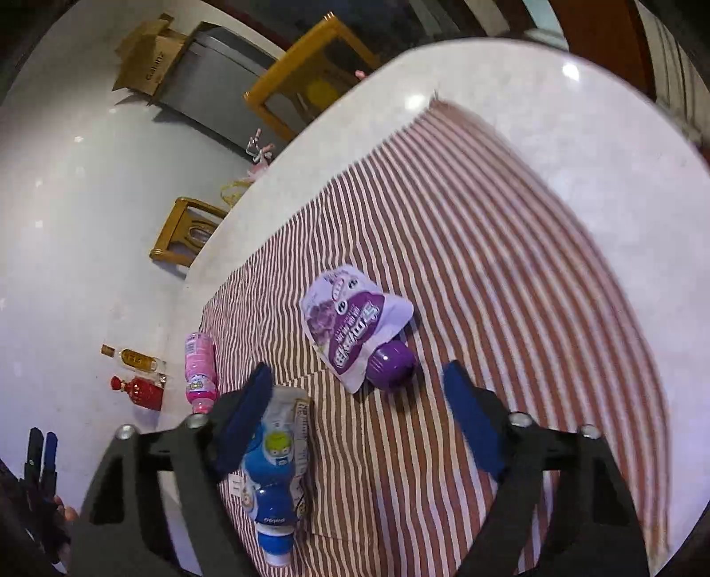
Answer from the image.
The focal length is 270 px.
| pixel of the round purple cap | 392,365 |
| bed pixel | Bed not found |
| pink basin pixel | Not in this picture |
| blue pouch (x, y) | 275,471 |
